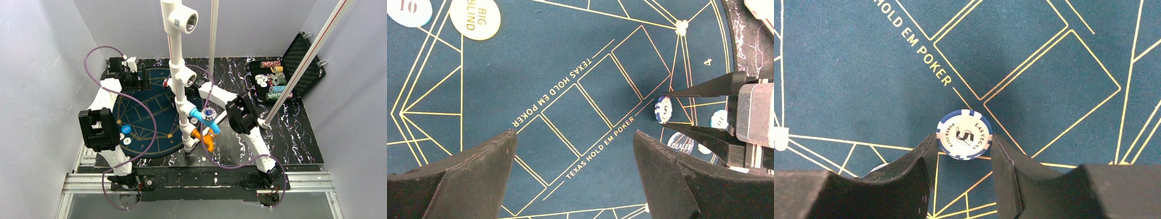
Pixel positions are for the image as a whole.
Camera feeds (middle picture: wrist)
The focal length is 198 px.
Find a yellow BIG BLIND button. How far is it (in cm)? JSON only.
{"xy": [475, 18], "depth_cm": 21.5}
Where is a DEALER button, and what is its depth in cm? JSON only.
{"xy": [680, 142], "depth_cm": 32.8}
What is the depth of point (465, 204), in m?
0.083
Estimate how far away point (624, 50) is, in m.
0.275
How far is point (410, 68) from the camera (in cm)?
21.0
